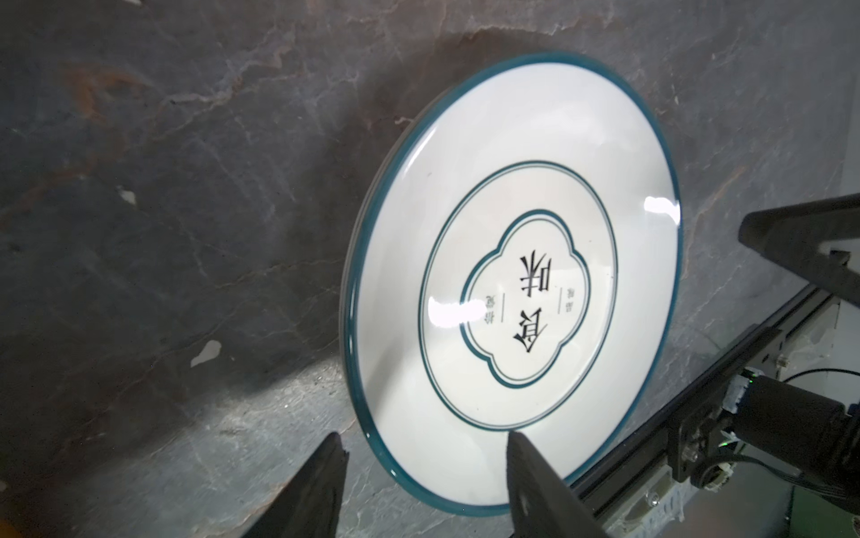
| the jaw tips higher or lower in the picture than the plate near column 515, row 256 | lower |
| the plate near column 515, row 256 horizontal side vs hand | right |
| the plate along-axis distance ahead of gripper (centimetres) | 7.7 |
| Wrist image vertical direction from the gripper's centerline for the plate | up |
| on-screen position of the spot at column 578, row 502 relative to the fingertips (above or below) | below |
